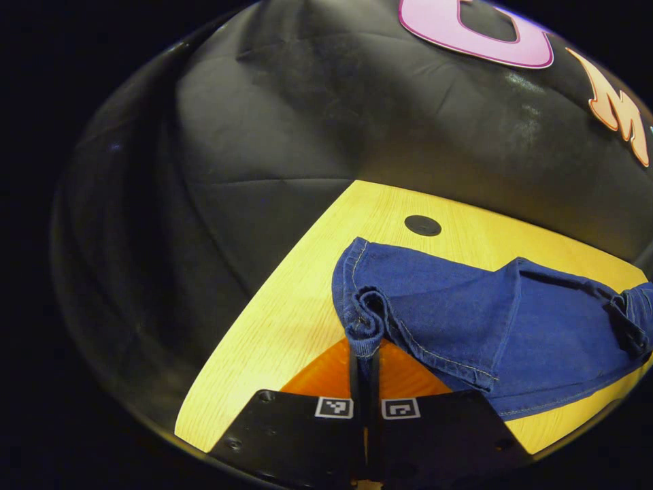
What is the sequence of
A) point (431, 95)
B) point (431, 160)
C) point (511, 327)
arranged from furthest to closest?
point (431, 160) → point (431, 95) → point (511, 327)

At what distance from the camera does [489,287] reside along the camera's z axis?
0.578 feet

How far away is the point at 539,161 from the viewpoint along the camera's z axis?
0.214m

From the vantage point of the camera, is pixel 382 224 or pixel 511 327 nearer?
pixel 511 327

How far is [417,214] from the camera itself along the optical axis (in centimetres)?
32.6

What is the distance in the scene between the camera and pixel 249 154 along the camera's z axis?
0.396m

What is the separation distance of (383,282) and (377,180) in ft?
0.860

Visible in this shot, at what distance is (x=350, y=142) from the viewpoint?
34.9 cm

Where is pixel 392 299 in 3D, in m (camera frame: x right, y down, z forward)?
(0.056, 0.054, 0.177)

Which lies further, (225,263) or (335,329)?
(225,263)

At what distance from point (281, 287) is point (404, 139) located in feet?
1.052

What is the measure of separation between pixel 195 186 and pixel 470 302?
1.859 feet

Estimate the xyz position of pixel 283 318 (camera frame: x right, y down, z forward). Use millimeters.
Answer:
(-39, 71, 178)

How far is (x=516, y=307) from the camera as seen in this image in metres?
0.143

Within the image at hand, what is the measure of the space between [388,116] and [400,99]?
4.3 cm

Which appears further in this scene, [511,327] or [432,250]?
[432,250]

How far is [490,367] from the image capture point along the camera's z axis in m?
0.101

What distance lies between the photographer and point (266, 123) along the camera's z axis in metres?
0.352

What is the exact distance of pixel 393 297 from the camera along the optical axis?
180 millimetres

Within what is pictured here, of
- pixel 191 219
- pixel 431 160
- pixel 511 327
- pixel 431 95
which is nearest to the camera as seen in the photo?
pixel 511 327

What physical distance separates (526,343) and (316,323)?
19.4 cm

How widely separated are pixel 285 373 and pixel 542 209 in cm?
50.7

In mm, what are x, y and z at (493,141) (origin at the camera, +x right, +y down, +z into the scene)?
(265, -203, 243)
